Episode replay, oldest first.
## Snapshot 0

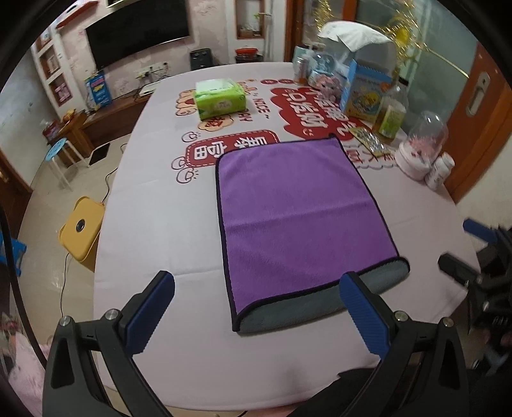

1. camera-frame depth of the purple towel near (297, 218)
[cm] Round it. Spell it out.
thirty-two centimetres
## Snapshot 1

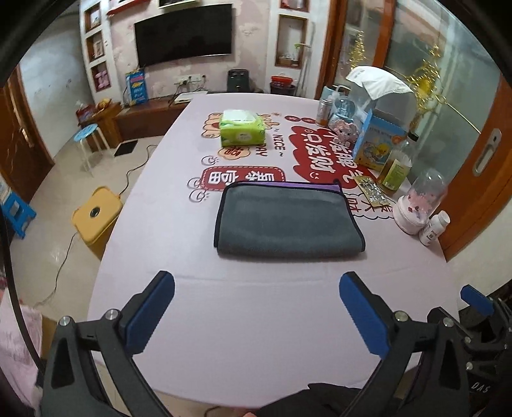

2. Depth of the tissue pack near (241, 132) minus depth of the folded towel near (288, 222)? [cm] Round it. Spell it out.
fourteen centimetres
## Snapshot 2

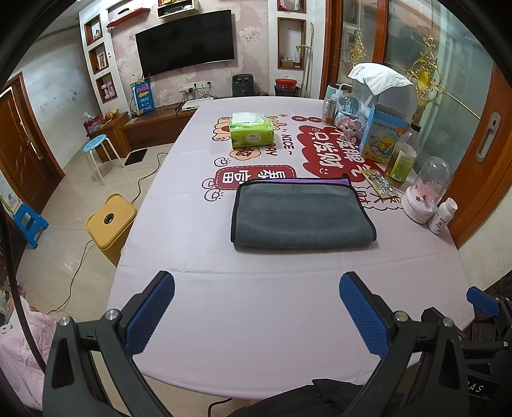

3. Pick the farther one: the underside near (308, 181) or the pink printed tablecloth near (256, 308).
the underside
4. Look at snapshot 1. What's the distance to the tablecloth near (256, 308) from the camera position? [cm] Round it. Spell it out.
thirty centimetres
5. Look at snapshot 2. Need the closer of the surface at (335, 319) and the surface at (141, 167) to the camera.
the surface at (335, 319)
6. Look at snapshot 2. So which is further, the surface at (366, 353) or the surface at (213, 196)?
the surface at (213, 196)
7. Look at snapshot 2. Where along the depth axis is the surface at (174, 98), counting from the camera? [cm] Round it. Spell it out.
one hundred ninety-five centimetres
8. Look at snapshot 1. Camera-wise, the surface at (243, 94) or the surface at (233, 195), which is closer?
the surface at (233, 195)
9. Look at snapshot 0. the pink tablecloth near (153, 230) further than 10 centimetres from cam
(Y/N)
Y
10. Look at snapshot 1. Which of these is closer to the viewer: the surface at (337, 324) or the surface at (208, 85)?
the surface at (337, 324)
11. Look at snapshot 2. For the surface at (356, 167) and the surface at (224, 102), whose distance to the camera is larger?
the surface at (224, 102)
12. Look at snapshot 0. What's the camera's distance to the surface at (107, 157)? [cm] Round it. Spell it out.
one hundred fifty-five centimetres
